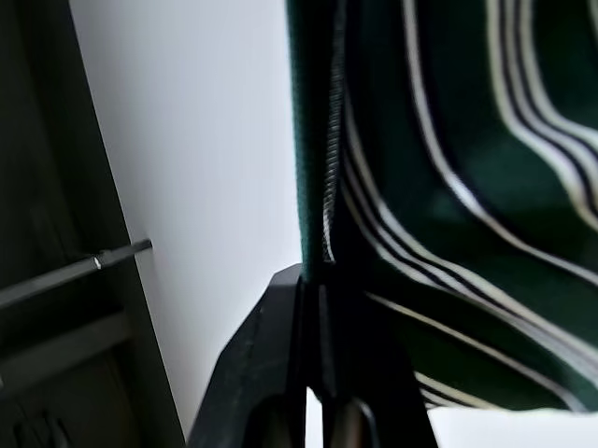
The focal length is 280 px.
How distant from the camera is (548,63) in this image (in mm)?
103

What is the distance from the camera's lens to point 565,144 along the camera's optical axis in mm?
105

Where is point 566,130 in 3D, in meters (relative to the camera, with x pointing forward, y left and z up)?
(0.104, -0.098, 0.042)

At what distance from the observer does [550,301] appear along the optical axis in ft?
0.354

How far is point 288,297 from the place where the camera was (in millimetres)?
71

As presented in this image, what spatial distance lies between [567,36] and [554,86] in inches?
0.67

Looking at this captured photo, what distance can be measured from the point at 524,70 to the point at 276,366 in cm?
13.6

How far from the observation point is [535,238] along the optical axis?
10.8 cm

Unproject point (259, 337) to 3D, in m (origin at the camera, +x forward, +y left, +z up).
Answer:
(0.062, 0.010, -0.021)

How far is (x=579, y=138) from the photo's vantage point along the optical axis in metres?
0.103

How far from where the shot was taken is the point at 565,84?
0.336 feet

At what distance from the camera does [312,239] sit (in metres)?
0.078

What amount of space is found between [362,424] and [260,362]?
22mm

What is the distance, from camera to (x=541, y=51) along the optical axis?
103 mm

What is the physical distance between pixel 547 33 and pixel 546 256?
0.083m

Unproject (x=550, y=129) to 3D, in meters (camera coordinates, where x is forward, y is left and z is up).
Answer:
(0.106, -0.093, 0.043)

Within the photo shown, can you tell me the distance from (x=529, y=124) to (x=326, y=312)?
0.110 meters
